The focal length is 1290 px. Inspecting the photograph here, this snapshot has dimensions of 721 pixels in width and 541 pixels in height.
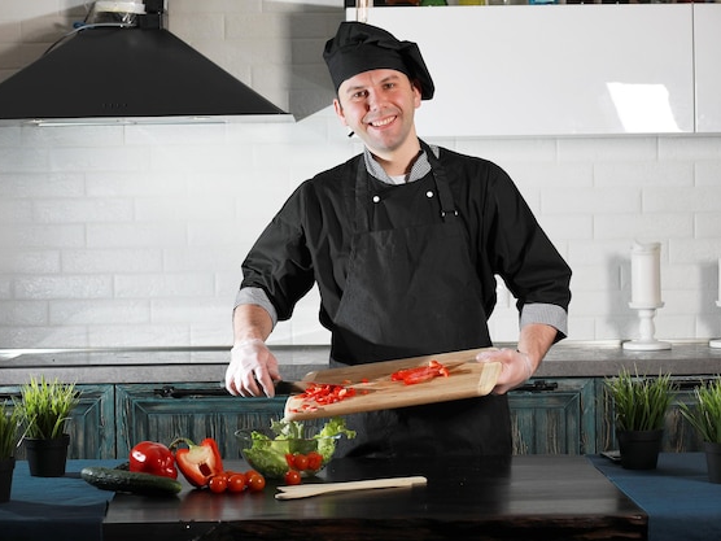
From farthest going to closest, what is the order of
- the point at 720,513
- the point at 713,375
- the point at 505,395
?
the point at 713,375
the point at 505,395
the point at 720,513

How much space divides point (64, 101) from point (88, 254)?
818mm

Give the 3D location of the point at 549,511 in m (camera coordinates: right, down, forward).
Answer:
(0.37, 0.48, 2.55)

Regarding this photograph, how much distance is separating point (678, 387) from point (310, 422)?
1327mm

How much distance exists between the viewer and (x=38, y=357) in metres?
5.14

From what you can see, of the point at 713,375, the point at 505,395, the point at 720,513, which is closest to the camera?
the point at 720,513

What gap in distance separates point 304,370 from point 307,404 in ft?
5.25

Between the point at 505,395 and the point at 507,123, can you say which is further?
the point at 507,123

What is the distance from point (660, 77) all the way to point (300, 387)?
2355mm

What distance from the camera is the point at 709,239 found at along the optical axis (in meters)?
5.34

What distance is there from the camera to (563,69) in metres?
4.84

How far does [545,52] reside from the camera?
15.9ft

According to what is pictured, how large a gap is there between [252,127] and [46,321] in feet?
3.87

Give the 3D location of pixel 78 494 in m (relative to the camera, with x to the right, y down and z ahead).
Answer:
(-0.62, 0.49, 2.81)

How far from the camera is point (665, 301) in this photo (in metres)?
5.35

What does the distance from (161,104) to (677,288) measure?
7.39ft

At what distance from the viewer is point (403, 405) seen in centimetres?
301

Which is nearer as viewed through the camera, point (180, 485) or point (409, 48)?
point (180, 485)

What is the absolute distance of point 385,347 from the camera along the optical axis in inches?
135

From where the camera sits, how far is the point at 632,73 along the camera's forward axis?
15.9 feet

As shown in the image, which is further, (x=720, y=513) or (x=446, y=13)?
(x=446, y=13)

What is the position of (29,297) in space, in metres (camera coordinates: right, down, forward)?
(-1.38, 0.11, 5.34)

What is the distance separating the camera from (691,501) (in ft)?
8.71
